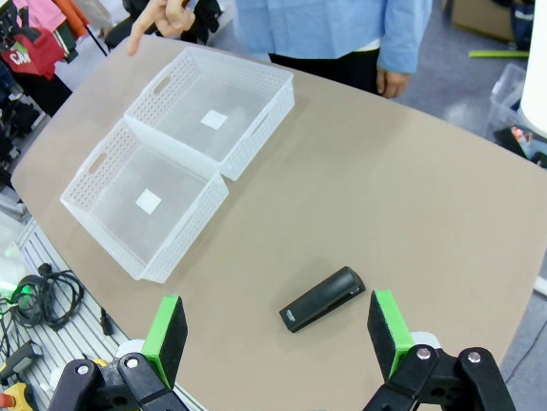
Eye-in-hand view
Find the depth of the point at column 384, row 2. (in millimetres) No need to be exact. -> 560 mm
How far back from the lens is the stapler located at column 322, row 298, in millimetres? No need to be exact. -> 425 mm
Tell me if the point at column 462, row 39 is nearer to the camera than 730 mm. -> no
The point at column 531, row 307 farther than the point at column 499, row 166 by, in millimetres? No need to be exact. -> 625 mm
